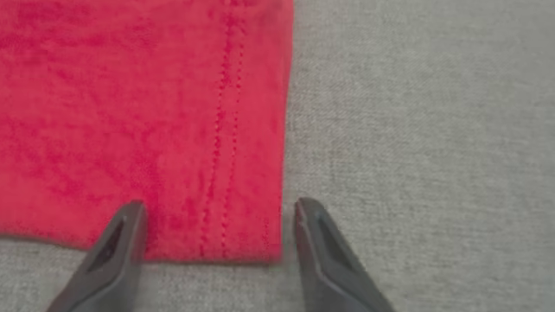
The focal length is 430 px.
Input: Does the point at (490, 149) lie farther from the camera than the point at (517, 1)? (Y/N)
Output: N
Input: So how far away from us is the point at (66, 85) in this picture?
Output: About 0.116 m.
Input: From where this photo was taken, how far away is the point at (47, 251)?
Output: The point at (47, 251) sits about 0.094 m away.
Input: I want to know how far the point at (66, 85) is from the point at (47, 251).
Output: Around 0.049 m, point to point.
